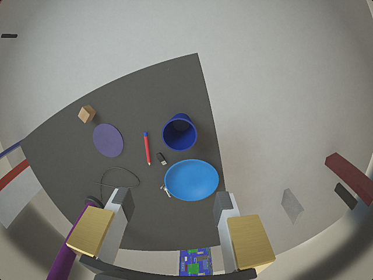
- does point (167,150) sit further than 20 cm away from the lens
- yes
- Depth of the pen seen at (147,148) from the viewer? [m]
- about 0.354 m
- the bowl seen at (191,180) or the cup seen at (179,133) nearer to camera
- the cup
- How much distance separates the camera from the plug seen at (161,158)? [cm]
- about 36.4 cm
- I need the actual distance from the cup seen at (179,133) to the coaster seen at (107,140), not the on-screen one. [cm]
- about 19.9 cm
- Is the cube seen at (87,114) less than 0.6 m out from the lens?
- yes
